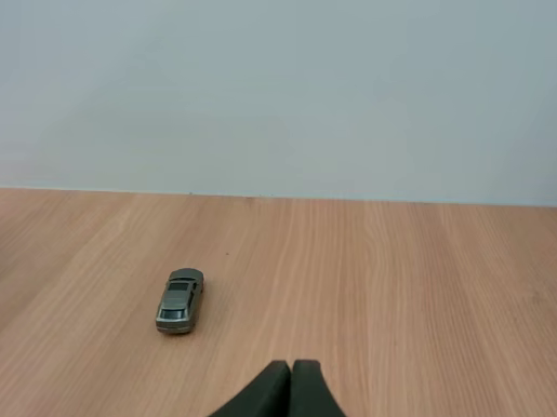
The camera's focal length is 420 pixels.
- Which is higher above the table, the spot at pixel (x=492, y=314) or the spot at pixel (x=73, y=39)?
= spot at pixel (x=73, y=39)
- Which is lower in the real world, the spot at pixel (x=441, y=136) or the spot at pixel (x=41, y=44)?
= spot at pixel (x=441, y=136)
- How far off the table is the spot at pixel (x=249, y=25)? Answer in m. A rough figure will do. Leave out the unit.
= 0.17
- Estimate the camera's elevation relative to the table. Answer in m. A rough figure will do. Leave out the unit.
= 0.22
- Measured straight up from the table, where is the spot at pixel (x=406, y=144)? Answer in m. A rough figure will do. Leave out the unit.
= 0.07
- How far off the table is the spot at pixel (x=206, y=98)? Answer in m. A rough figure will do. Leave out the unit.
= 0.11
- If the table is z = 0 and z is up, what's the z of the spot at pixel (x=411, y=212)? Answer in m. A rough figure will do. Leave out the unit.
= 0.00
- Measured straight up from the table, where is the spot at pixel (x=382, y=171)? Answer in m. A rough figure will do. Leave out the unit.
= 0.03
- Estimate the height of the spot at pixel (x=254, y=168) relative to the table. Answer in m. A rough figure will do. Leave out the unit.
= 0.03
